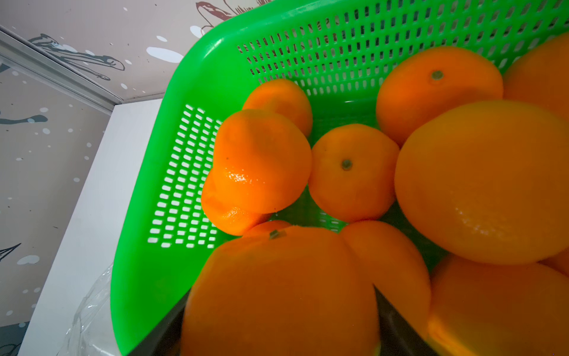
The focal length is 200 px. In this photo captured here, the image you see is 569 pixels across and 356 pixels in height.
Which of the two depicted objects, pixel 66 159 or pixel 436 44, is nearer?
pixel 436 44

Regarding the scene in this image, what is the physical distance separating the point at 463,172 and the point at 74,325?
1.687 feet

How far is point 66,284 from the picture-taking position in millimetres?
348

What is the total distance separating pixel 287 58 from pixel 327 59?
38mm

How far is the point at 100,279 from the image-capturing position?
1.036ft

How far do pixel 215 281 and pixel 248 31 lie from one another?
0.193 meters

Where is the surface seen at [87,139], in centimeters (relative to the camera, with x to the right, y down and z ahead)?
(-46.1, -7.9, 46.7)

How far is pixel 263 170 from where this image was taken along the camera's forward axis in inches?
4.98

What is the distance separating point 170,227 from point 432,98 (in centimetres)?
23.4

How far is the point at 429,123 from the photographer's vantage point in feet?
0.358

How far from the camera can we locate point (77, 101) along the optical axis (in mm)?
447

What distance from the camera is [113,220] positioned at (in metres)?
0.343

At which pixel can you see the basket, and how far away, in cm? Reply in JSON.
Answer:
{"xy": [138, 246], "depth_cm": 16.6}

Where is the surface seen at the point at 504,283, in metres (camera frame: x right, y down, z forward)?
(0.104, 0.047, 0.093)

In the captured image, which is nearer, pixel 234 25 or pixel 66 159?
pixel 234 25

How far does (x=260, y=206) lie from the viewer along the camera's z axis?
5.44 inches

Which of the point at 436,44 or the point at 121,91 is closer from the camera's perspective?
the point at 436,44

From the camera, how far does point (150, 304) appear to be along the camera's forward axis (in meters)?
0.157
